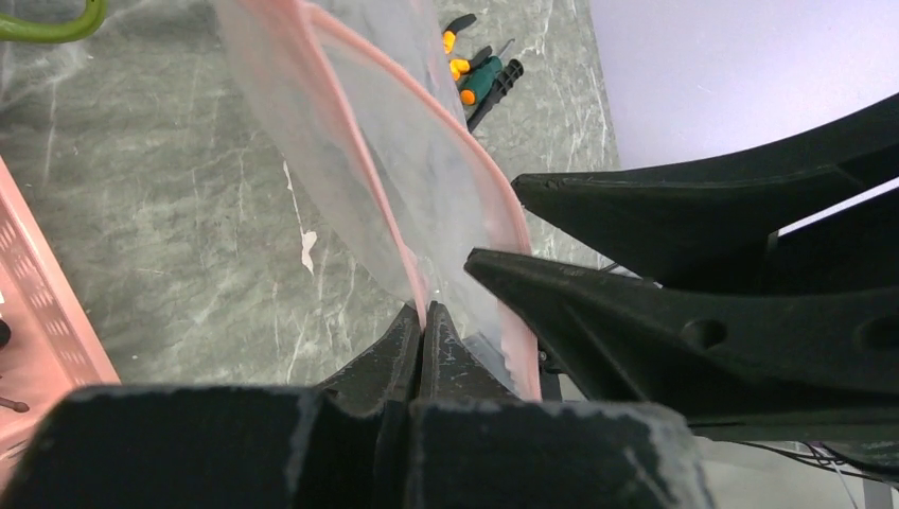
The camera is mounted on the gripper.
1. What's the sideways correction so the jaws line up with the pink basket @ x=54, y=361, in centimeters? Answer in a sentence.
The TCP must translate sideways to align with the pink basket @ x=54, y=361, by 20.1 centimeters to the left.
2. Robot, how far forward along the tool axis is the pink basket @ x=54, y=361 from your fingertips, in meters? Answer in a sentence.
The pink basket @ x=54, y=361 lies ahead of the gripper tips, along the gripper axis, by 0.025 meters.
